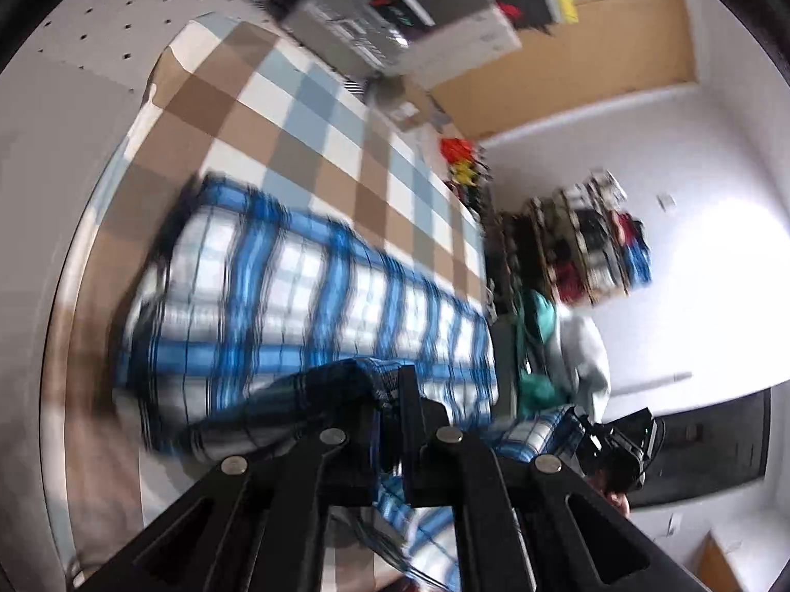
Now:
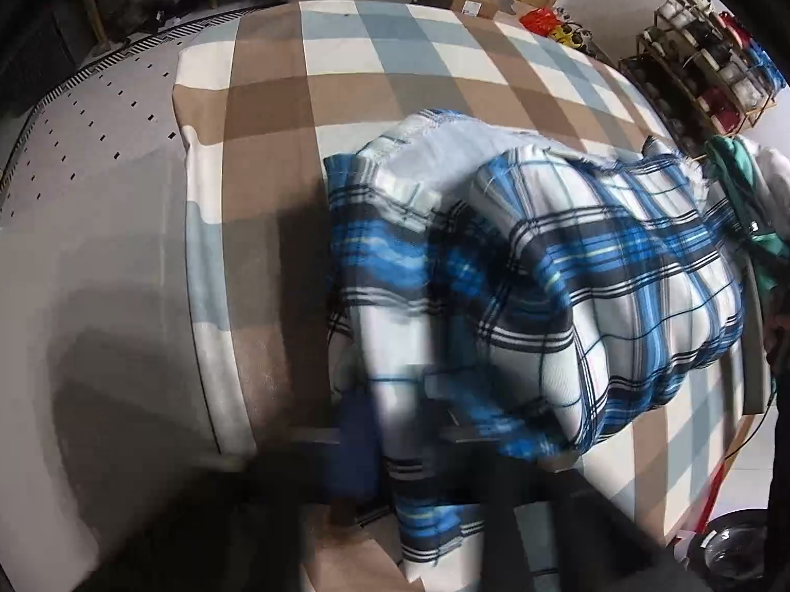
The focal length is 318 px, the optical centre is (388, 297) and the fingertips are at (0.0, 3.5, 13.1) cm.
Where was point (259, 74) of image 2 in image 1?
[213, 78]
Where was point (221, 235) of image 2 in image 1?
[126, 169]
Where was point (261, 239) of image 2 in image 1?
[145, 187]
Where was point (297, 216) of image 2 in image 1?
[172, 187]
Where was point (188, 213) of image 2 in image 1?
[118, 142]
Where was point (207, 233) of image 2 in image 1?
[121, 162]
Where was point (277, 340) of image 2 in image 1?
[130, 251]
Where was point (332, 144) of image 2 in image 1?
[216, 157]
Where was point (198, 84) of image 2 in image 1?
[179, 56]
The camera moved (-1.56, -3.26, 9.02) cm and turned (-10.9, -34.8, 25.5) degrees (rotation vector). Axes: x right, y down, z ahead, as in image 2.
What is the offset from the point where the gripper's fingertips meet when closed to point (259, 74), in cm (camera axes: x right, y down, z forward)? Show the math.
In image 1: (213, 78)
Lens distortion: too large to triangulate
Depth by eye ≈ 17.8 cm
Right of the camera ≈ -9.5 cm
Down from the camera ≈ -16.5 cm
Offset = (right, down, depth) − fingertips = (-9.5, -16.5, 17.8) − (0.0, 3.5, 13.1) = (-9.5, -20.0, 4.7) cm
If I closed now, would that point be between the fingertips? no
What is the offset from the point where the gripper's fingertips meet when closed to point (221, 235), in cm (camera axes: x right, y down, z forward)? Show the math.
In image 1: (126, 169)
Lens distortion: too large to triangulate
Depth by eye ≈ 14.6 cm
Right of the camera ≈ -8.6 cm
Down from the camera ≈ -3.2 cm
Offset = (right, down, depth) − fingertips = (-8.6, -3.2, 14.6) − (0.0, 3.5, 13.1) = (-8.6, -6.7, 1.5) cm
If I closed now, would that point be between the fingertips? no
